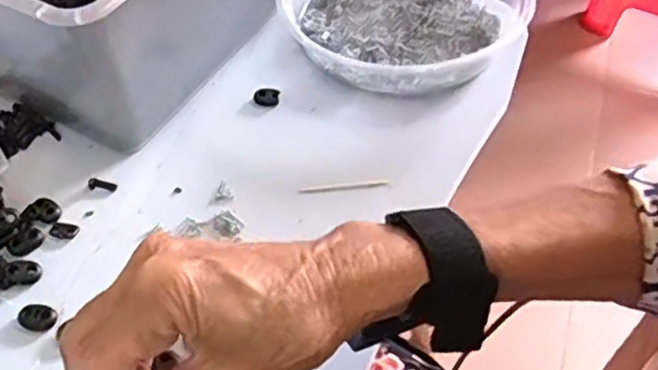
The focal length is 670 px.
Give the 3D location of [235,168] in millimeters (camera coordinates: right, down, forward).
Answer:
(-63, -11, 446)

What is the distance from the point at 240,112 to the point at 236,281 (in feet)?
0.821

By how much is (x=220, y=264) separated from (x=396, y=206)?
0.198 m

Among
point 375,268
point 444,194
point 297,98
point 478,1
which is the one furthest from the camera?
point 478,1

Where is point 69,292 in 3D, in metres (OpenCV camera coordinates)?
(-0.151, 0.063, 0.379)

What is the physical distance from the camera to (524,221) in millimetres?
283

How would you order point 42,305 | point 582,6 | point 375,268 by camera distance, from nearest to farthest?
point 375,268
point 42,305
point 582,6

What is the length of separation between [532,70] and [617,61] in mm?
283

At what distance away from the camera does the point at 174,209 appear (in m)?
0.422

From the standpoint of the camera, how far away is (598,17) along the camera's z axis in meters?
1.906

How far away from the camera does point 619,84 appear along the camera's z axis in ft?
5.696

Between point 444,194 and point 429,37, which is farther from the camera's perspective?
point 429,37

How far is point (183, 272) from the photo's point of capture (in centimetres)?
24.5

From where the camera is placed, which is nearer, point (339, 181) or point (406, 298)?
point (406, 298)

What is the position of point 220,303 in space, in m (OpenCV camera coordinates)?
(-0.040, 0.043, 0.245)

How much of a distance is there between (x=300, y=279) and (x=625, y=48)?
5.579 ft

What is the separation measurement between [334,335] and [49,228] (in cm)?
23.4

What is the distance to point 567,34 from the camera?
74.24 inches

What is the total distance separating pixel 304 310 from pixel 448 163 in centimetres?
22.5

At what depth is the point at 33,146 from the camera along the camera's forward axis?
1.497 ft

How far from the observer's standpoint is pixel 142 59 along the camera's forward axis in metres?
0.463

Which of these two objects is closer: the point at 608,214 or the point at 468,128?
the point at 608,214

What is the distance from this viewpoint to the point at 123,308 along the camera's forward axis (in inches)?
9.62
